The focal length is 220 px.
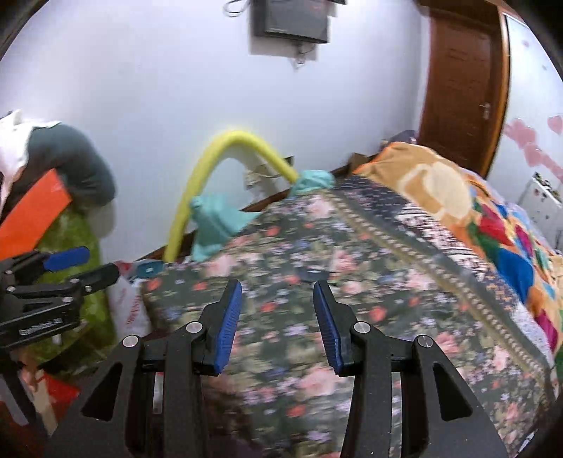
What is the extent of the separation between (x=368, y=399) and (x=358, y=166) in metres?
1.650

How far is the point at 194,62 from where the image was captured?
1.966 feet

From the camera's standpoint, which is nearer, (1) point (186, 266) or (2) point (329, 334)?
(2) point (329, 334)

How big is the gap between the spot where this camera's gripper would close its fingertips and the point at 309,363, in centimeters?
18.7

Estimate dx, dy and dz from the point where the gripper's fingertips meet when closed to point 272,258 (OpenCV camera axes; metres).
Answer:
(-0.005, 0.008, 0.247)

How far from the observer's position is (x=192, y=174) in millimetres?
874

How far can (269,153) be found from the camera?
0.977 m

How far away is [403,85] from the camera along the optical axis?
58.68 inches

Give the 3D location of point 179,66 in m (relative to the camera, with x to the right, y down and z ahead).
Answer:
(-0.353, -0.622, 0.577)

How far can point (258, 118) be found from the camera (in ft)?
3.053

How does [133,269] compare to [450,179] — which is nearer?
[450,179]

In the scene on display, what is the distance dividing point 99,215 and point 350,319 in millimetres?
972

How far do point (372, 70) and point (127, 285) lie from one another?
6.379 feet

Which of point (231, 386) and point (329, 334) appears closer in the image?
point (329, 334)

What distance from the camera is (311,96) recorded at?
3.372ft

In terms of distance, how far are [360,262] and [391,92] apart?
1.901 metres

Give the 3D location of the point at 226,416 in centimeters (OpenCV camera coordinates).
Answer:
(-6.8, 26.2, 22.2)

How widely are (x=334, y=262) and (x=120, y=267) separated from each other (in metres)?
0.767

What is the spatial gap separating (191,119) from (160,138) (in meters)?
0.145

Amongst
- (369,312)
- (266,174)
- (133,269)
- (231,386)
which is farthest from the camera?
(266,174)

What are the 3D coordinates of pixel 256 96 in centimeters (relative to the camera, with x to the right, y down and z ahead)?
(-8.1, -62.4, 85.3)

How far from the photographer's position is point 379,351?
61mm

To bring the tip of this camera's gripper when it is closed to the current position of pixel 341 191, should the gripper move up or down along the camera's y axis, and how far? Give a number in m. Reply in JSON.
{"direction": "up", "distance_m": 0.140}

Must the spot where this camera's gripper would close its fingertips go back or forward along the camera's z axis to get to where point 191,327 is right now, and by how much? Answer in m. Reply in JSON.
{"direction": "back", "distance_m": 0.053}

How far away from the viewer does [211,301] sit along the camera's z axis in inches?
12.95

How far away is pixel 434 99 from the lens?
1628mm

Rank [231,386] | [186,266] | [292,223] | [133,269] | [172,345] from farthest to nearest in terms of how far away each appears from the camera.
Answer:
1. [133,269]
2. [292,223]
3. [186,266]
4. [231,386]
5. [172,345]
